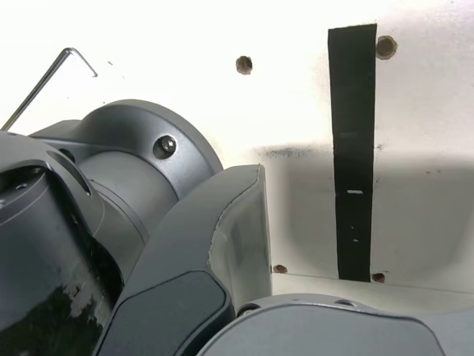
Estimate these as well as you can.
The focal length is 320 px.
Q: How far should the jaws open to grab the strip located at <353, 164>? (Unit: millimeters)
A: 19 millimeters or so.
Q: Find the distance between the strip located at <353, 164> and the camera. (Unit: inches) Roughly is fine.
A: Its depth is about 7 inches.
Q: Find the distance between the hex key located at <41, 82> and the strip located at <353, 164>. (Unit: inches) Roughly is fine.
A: It's about 8 inches.
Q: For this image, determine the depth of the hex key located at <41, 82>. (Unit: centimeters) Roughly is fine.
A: Its depth is about 19 centimeters.
